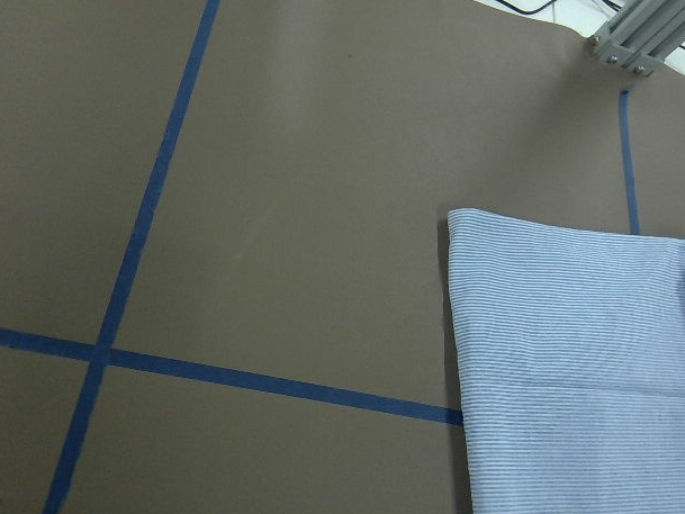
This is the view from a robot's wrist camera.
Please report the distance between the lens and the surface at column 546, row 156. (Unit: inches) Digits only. 18.3
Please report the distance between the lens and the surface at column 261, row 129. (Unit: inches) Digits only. 15.6
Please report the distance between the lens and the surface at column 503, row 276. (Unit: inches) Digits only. 15.8
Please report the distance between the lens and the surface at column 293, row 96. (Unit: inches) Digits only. 16.4
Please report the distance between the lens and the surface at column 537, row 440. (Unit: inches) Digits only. 14.0
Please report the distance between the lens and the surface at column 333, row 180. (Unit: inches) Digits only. 15.6
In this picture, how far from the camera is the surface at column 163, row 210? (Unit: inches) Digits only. 13.9
